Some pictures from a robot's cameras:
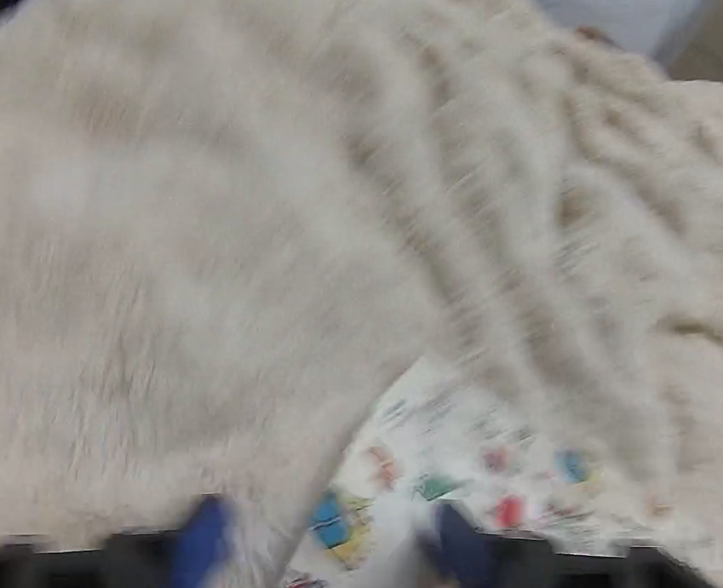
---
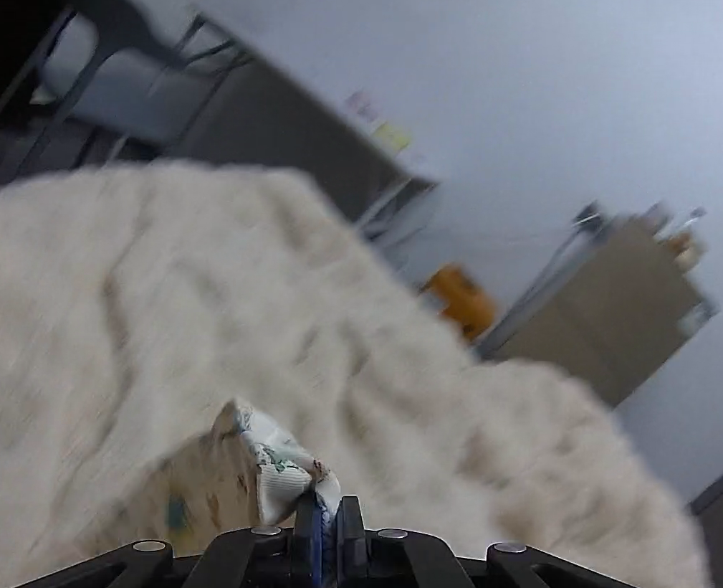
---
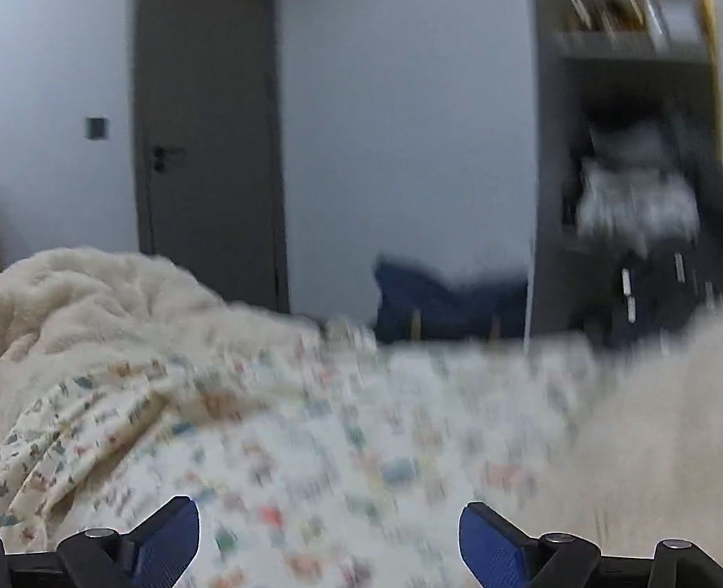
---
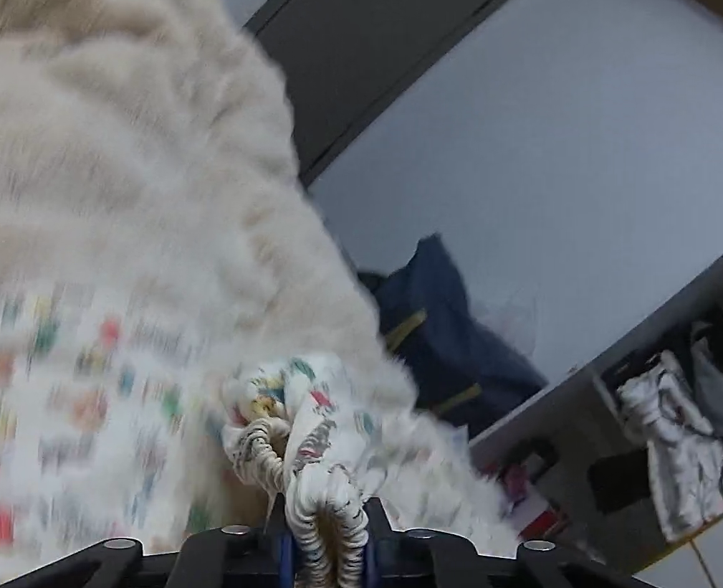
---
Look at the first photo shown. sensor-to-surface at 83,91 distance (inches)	8.0
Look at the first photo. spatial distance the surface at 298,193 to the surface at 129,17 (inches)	6.2
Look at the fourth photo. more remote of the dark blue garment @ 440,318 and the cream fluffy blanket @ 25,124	dark blue garment
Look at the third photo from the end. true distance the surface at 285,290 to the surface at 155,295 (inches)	9.6
